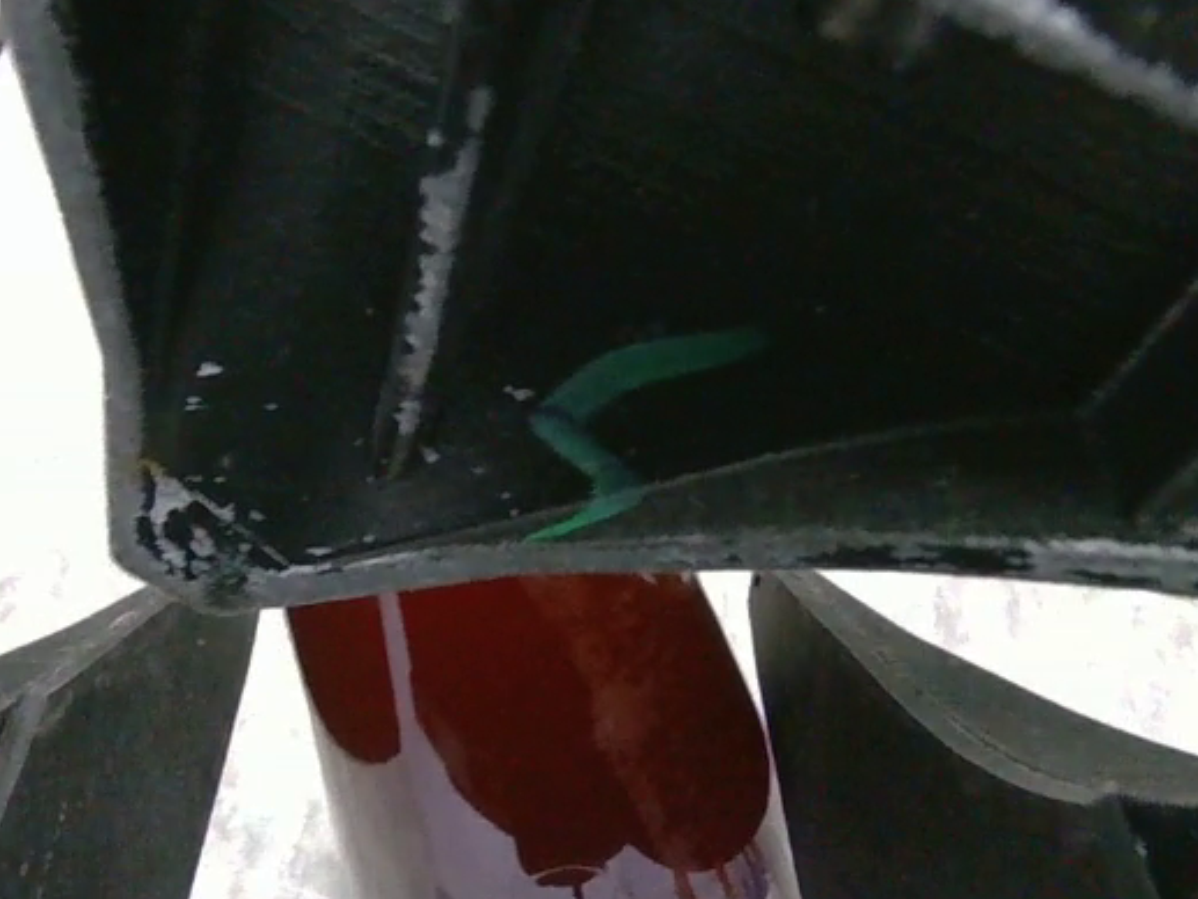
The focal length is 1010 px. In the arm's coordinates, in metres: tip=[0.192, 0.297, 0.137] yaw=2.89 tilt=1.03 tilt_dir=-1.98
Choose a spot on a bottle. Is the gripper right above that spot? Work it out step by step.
Bottle: at (534, 705)
Where the gripper would land: (496, 578)
Gap right in the image ≈ -0.005 m (measured parallel to the ground, though from here the point appears right of the landing spot)
Gap up in the image ≈ -0.015 m
Image right, in the arm's axes = (cos(yaw), sin(yaw)) = (cos(2.89), sin(2.89)) = (-0.969, 0.249)
Image up, in the arm's axes = (-sin(yaw), cos(yaw)) = (-0.249, -0.969)
Move = gap right · image right + gap up · image up = -0.005 · (-0.969, 0.249) + (-0.015) · (-0.249, -0.969) = (0.009, 0.013) m
Target = tip + move = (0.192, 0.297) + (0.009, 0.013) = (0.201, 0.310) m
Length of the move = √(0.009² + 0.013²) = 0.016 m
Lined up (within 0.02 m)? 0.016 < 0.02, so yes
